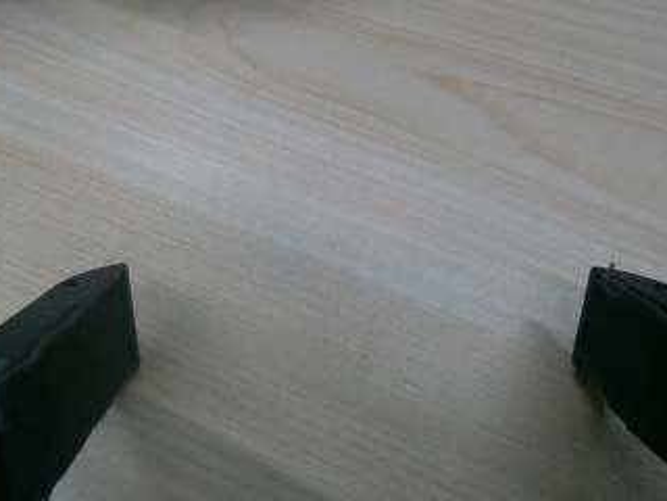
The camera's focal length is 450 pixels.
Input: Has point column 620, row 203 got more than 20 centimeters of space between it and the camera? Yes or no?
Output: no
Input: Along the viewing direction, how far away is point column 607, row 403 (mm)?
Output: Roughly 97 millimeters from the viewpoint.
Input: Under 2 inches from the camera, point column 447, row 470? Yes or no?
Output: no
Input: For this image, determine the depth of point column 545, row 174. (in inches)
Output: Roughly 4.9 inches.
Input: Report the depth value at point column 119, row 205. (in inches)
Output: 4.5 inches or so.
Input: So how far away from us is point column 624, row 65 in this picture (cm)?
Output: It's 14.4 centimeters away.
